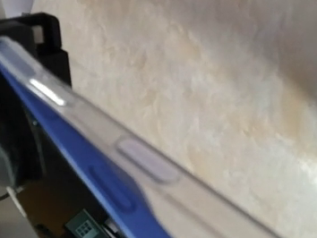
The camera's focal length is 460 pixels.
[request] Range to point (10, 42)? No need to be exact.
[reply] 0.16m
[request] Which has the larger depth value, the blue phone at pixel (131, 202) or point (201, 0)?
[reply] point (201, 0)
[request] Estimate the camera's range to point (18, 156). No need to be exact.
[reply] 0.15m
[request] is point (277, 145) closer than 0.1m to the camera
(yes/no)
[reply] no
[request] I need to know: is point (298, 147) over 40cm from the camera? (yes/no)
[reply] no
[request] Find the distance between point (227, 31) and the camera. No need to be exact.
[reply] 0.29m
